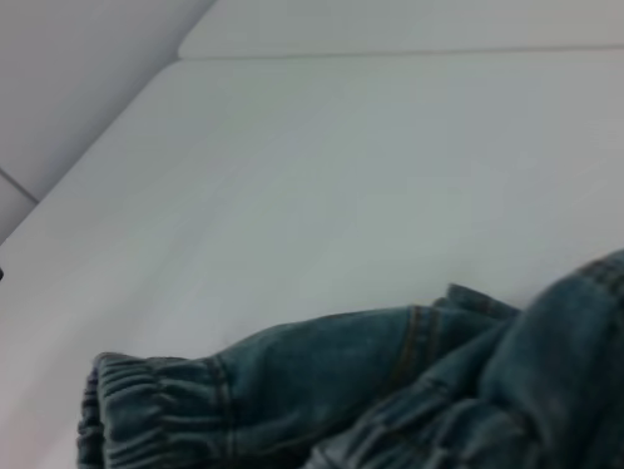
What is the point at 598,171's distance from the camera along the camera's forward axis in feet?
1.17

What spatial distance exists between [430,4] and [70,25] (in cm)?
36.1

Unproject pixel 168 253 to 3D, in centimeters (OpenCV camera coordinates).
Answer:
(-10.0, 1.4, 52.7)

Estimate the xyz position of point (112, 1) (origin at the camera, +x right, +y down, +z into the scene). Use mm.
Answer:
(-195, -227, 737)

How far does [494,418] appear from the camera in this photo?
201 mm

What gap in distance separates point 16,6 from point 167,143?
19.8cm

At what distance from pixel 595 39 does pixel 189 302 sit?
0.28 m

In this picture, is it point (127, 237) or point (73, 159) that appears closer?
point (127, 237)

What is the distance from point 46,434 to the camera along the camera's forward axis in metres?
0.47

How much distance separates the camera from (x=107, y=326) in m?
0.51

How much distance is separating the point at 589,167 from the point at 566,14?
0.13 metres

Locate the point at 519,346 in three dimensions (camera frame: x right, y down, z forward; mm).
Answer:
(57, 31, 212)

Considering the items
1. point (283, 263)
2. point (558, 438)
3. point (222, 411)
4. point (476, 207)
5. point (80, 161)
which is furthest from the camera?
point (80, 161)

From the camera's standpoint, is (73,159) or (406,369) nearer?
(406,369)

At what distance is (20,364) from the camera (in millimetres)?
543

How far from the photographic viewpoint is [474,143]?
41.8 centimetres

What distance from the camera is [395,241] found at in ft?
1.32

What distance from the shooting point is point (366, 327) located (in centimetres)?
26.9

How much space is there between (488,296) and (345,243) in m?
0.12

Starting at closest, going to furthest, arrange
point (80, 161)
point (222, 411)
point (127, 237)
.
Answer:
point (222, 411), point (127, 237), point (80, 161)

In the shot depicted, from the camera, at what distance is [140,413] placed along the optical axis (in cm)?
25.1

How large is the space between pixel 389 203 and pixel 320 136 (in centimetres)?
10.7

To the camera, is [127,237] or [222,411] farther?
[127,237]
